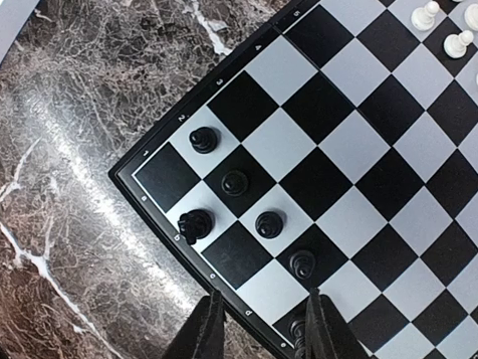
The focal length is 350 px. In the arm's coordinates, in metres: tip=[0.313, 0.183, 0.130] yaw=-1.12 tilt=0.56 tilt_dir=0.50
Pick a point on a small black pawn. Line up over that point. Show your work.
Small black pawn: at (269, 224)
Where the gripper would land: (271, 243)
Offset right in the picture ≈ -0.002 m
Offset up in the picture ≈ 0.013 m
Picture right, in the arm's axes = (cos(yaw), sin(yaw)) = (cos(-1.12), sin(-1.12)) = (0.436, -0.900)
Picture up, in the arm's axes = (-sin(yaw), cos(yaw)) = (0.900, 0.436)
Move = offset right * picture right + offset up * picture up = -0.002 * (0.436, -0.900) + 0.013 * (0.900, 0.436) = (0.011, 0.007) m
New position = tip + move = (0.313, 0.183) + (0.011, 0.007) = (0.324, 0.190) m
Length of the move = sqrt(0.011^2 + 0.007^2) = 0.013 m
Lined up to begin with (within 0.02 m)? 0.013 < 0.02, so yes
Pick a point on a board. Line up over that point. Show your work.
Board: at (366, 135)
Where the gripper would land: (271, 243)
Offset right in the picture ≈ 0.056 m
Offset up in the picture ≈ 0.063 m
Picture right, in the arm's axes = (cos(yaw), sin(yaw)) = (cos(-1.12), sin(-1.12)) = (0.436, -0.900)
Picture up, in the arm's axes = (-sin(yaw), cos(yaw)) = (0.900, 0.436)
Move = offset right * picture right + offset up * picture up = 0.056 * (0.436, -0.900) + 0.063 * (0.900, 0.436) = (0.081, -0.023) m
New position = tip + move = (0.313, 0.183) + (0.081, -0.023) = (0.394, 0.160) m
Length of the move = sqrt(0.081^2 + (-0.023)^2) = 0.084 m
Lined up to begin with (within 0.02 m)? 0.084 >= 0.02, so no
